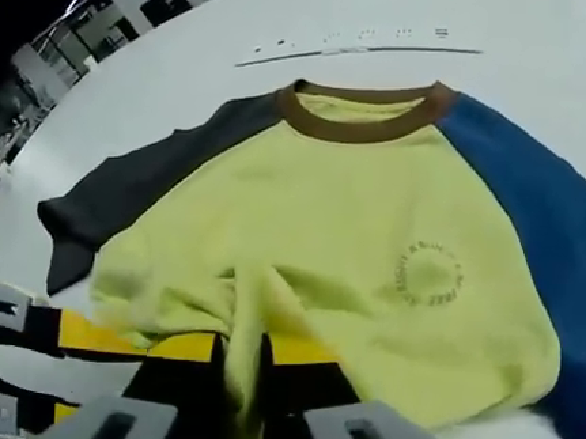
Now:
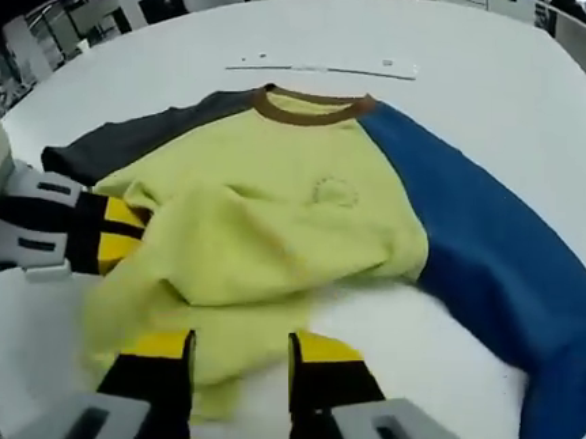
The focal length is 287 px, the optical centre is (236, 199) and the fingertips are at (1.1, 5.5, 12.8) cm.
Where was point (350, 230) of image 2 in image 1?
[456, 353]
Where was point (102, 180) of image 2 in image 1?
[106, 245]
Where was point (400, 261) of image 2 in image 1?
[526, 396]
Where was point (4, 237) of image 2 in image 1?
out of view
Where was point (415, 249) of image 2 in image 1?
[546, 376]
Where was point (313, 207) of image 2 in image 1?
[401, 306]
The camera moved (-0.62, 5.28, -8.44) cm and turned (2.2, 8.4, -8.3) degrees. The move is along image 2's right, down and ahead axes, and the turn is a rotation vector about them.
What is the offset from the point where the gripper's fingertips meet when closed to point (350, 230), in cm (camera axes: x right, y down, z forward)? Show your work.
In image 1: (456, 353)
Lens distortion: too large to triangulate
Depth by eye ~ 17.2 cm
Right of the camera ~ 7.3 cm
Down from the camera ~ 2.0 cm
From the fingertips = (right, down, depth) - fingertips = (7.3, 2.0, 17.2) - (1.1, 5.5, 12.8) = (6.2, -3.5, 4.4) cm
If I closed now, would that point be between the fingertips? no
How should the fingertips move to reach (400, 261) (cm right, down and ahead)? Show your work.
In image 1: (526, 396)
Lens distortion: too large to triangulate
Depth by eye ~ 14.4 cm
Right of the camera ~ 9.5 cm
Down from the camera ~ 3.6 cm
From the fingertips = (right, down, depth) - fingertips = (9.5, 3.6, 14.4) - (1.1, 5.5, 12.8) = (8.4, -1.9, 1.6) cm
If I closed now, would that point be between the fingertips? no
